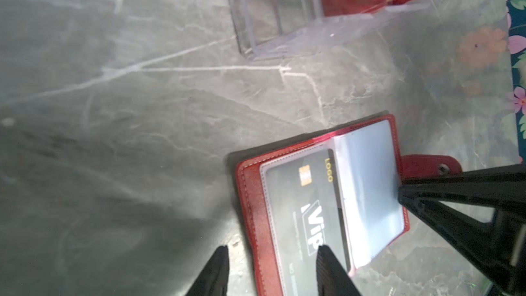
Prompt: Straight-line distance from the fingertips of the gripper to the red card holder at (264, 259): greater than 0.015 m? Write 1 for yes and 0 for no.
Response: 1

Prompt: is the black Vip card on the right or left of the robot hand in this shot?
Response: Right.

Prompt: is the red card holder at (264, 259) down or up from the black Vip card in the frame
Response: Down.

